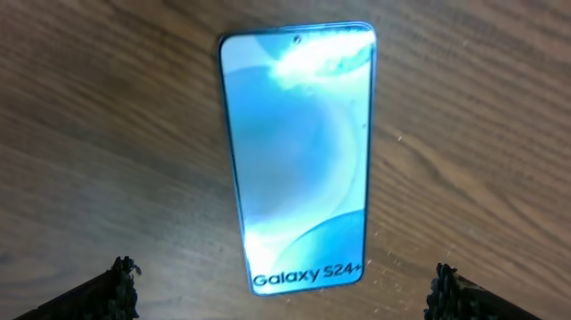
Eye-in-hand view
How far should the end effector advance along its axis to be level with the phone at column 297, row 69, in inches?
3.4
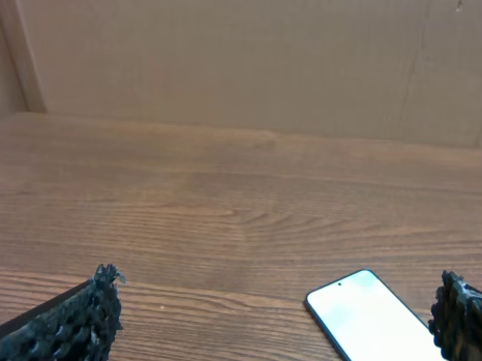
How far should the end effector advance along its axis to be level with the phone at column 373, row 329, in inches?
4.5
